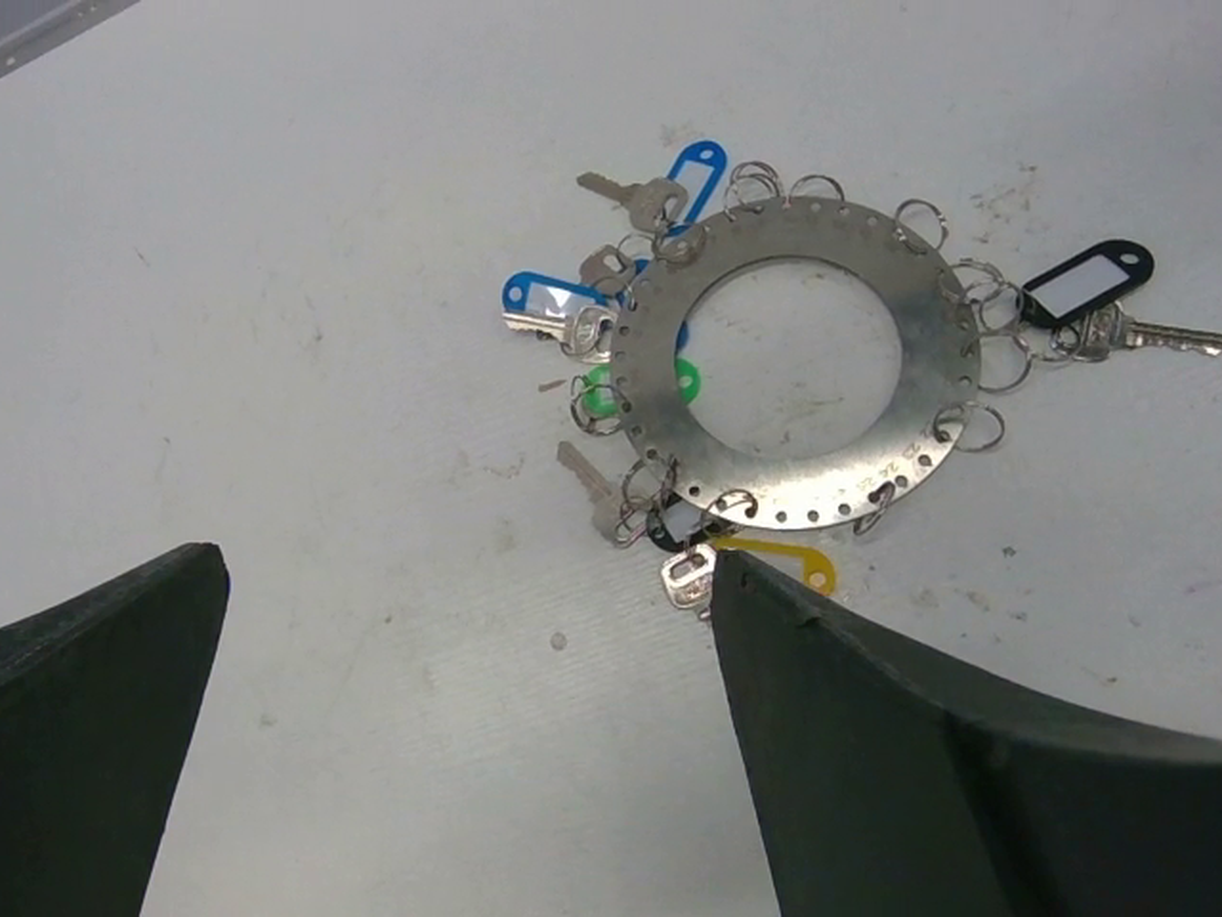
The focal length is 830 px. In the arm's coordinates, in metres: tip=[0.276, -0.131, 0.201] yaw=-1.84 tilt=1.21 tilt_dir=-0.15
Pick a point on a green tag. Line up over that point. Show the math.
Green tag: at (602, 405)
Spot straight below the gripper: (632, 654)
Error right in the picture: about -0.008 m
Error up in the picture: about 0.104 m
Picture right, in the arm's axes = (cos(yaw), sin(yaw)) = (cos(-1.84), sin(-1.84)) = (-0.266, -0.964)
Picture up, in the arm's axes = (-sin(yaw), cos(yaw)) = (0.964, -0.266)
Move = error right * picture right + error up * picture up = -0.008 * (-0.266, -0.964) + 0.104 * (0.964, -0.266) = (0.102, -0.020) m
New position = tip + move = (0.276, -0.131) + (0.102, -0.020) = (0.378, -0.151) m
Distance to move = sqrt(0.102^2 + (-0.020)^2) = 0.104 m
Already lined up (within 0.02 m)? 0.104 >= 0.02, so no
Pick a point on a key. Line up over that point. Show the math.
Key: at (602, 491)
Spot straight below the gripper: (632, 654)
Error right in the picture: about -0.009 m
Error up in the picture: about 0.066 m
Picture right, in the arm's axes = (cos(yaw), sin(yaw)) = (cos(-1.84), sin(-1.84)) = (-0.266, -0.964)
Picture up, in the arm's axes = (-sin(yaw), cos(yaw)) = (0.964, -0.266)
Move = error right * picture right + error up * picture up = -0.009 * (-0.266, -0.964) + 0.066 * (0.964, -0.266) = (0.066, -0.009) m
New position = tip + move = (0.276, -0.131) + (0.066, -0.009) = (0.342, -0.140) m
Distance to move = sqrt(0.066^2 + (-0.009)^2) = 0.067 m
Already lined up (within 0.02 m)? 0.067 >= 0.02, so no
